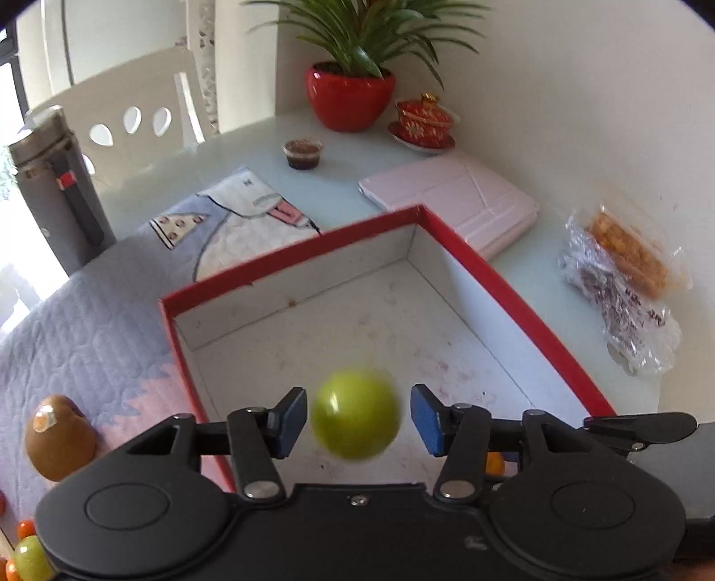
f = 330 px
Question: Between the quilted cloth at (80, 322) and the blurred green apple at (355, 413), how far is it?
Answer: approx 28cm

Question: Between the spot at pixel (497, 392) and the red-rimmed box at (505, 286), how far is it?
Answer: approx 9cm

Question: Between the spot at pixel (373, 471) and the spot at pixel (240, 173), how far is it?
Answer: approx 33cm

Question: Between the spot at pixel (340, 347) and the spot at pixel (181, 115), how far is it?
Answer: approx 58cm

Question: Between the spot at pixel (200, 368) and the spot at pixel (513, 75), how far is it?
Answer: approx 58cm

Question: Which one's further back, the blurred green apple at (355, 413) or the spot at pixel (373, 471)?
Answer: I think the spot at pixel (373, 471).

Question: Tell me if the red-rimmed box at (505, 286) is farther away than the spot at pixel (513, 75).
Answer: no

